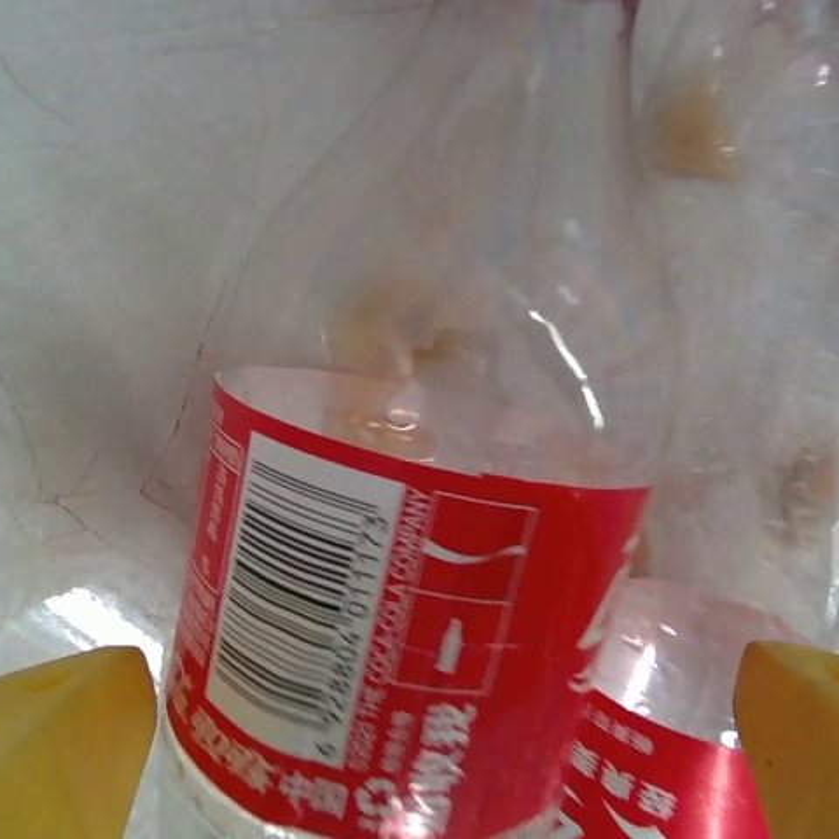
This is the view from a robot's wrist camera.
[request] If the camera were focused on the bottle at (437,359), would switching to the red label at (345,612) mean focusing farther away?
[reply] No.
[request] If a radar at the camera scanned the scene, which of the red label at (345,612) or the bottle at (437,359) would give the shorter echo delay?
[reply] The red label.
